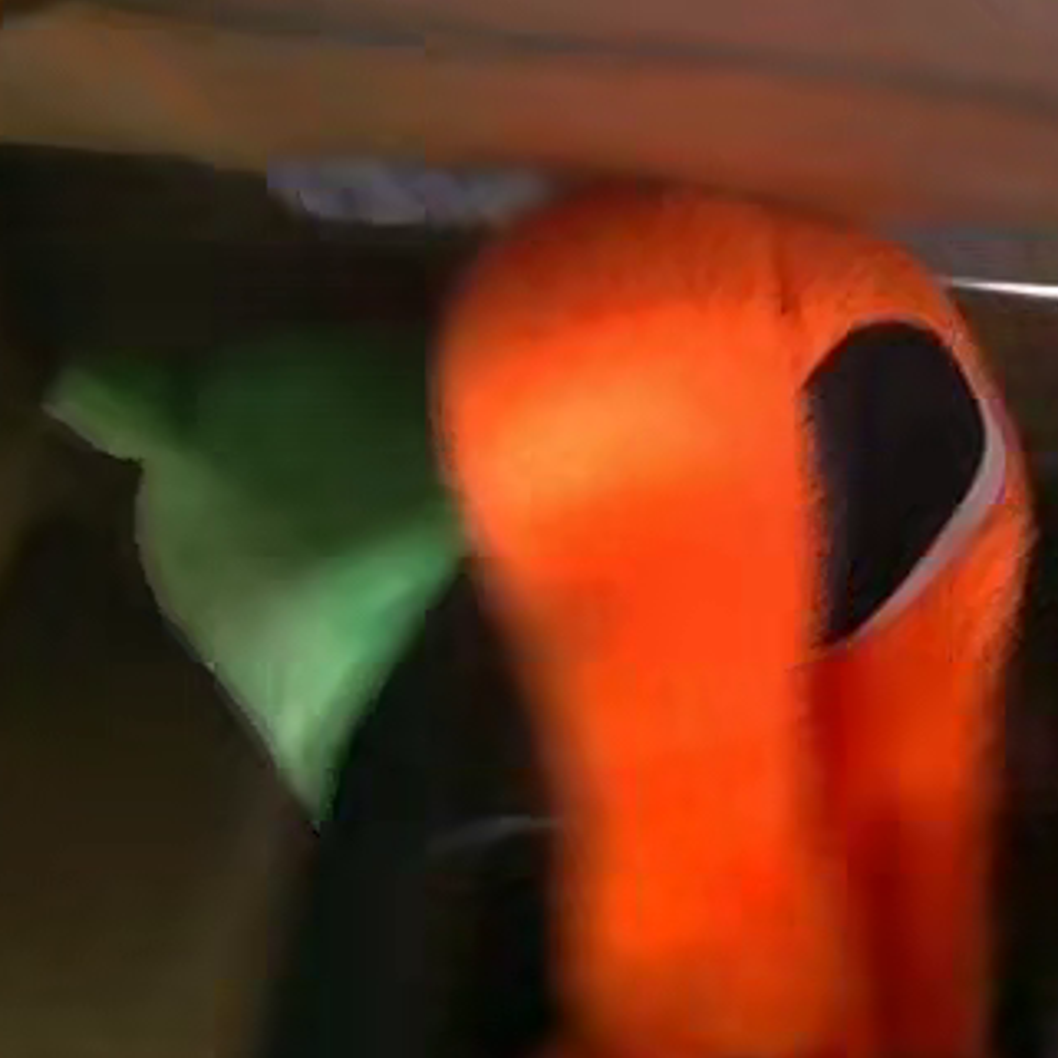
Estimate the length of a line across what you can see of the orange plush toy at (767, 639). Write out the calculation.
True size ≈ 2.6 cm
Endpoints: (514, 653), (1015, 627)
Size in the image = √((1015 − 514)² + (653 − 627)²) = 502 px
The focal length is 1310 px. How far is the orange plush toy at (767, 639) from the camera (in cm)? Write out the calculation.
Depth = focal length × true size / size in the image = 1310 × 2.6 / 502 = 6.8 cm
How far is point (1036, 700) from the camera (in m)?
0.067
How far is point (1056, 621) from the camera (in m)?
0.072
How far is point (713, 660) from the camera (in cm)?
6.3
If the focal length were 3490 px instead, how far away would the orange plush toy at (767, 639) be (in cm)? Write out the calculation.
Depth = focal length × true size / size in the image = 3490 × 2.6 / 502 = 18.1 cm
